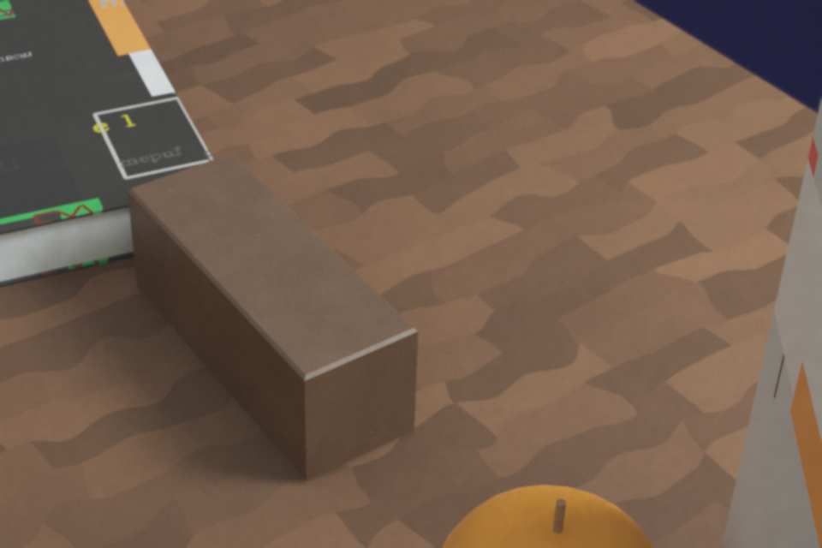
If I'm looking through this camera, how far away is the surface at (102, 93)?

The depth is 62.0 centimetres.

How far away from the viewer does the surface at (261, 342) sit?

It's 48.4 centimetres away.

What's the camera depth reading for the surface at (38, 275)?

56.7 centimetres or so.

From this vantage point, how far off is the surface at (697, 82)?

68.3 centimetres from the camera.

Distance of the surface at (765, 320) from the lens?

Close to 56.1 centimetres.

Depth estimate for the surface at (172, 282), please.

Approximately 53.1 centimetres.

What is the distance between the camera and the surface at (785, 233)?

That's 60.1 centimetres.

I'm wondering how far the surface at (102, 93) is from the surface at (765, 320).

About 26.6 centimetres.

